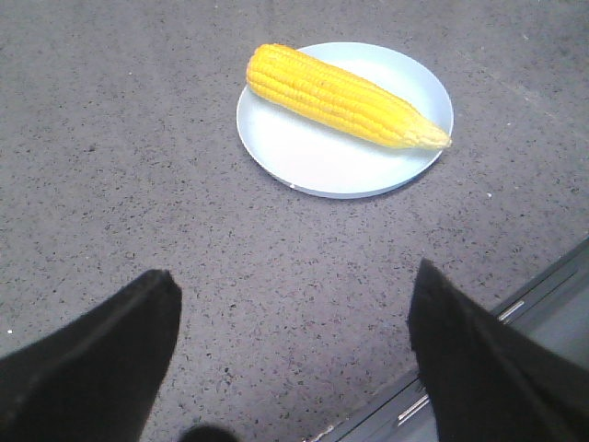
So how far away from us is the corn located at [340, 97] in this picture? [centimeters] About 36 centimeters.
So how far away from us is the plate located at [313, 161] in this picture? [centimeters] About 37 centimeters.
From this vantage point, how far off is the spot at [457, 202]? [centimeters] About 35 centimeters.
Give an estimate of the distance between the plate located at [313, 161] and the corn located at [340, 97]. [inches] About 2 inches.
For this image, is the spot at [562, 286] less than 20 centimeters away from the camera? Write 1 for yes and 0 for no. 0
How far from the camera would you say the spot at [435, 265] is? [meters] About 0.32 meters.
